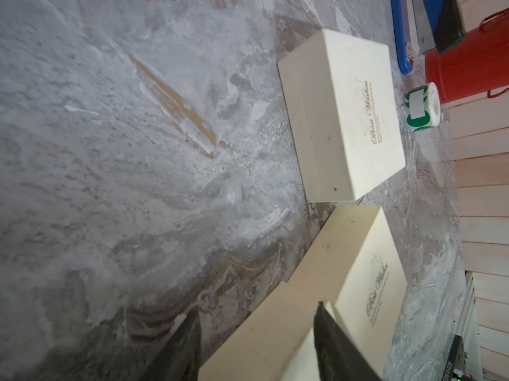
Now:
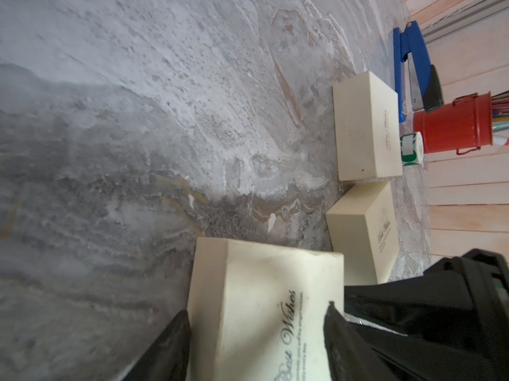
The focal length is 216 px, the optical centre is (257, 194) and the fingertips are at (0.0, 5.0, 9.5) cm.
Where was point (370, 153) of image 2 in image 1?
[341, 164]
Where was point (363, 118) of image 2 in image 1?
[326, 111]
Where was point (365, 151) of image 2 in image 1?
[335, 161]
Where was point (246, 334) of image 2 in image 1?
out of view
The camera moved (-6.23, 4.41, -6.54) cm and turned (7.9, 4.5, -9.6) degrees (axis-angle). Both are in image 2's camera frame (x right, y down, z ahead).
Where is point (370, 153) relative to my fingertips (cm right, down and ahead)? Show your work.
Match in image 1: (341, 164)
Lens distortion: small
Corrected for the turn = (341, 164) rotated by (-7.9, -4.5, 9.6) degrees = (323, 207)
Parallax in y = 207 - 153 = 54 px
Pixels from centre = 207 - 194 = 13 px
Depth = (focal length * move down - pixels from centre * move ahead) / parallax = (216 * 4.41 - 13 * (-6.54)) / 54 = (952.56 - (-85.02)) / 54 = 1037.58 / 54 = 19.2 cm
Right of the camera ≈ 10.0 cm
Down from the camera ≈ -3.5 cm
From the fingertips = (right, down, depth) - fingertips = (10.0, -3.5, 19.2) - (0.0, 5.0, 9.5) = (10.0, -8.5, 9.7) cm
Would the fingertips close on that exact spot? no
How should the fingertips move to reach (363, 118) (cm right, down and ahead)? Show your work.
Match in image 1: (326, 111)
Lens distortion: small
Corrected for the turn = (326, 111) rotated by (-7.9, -4.5, 9.6) degrees = (315, 155)
Parallax in x = 315 - 363 = -48 px
Pixels from centre = 315 - 257 = 58 px
Depth = (focal length * move right - pixels from centre * move ahead) / parallax = (216 * (-6.23) - 58 * (-6.54)) / (-48) = (-1345.68 - (-379.32)) / (-48) = -966.36 / (-48) = 20.1 cm
Right of the camera ≈ 10.0 cm
Down from the camera ≈ -6.7 cm
From the fingertips = (right, down, depth) - fingertips = (10.0, -6.7, 20.1) - (0.0, 5.0, 9.5) = (10.0, -11.7, 10.6) cm
Would the fingertips close on that exact spot? no
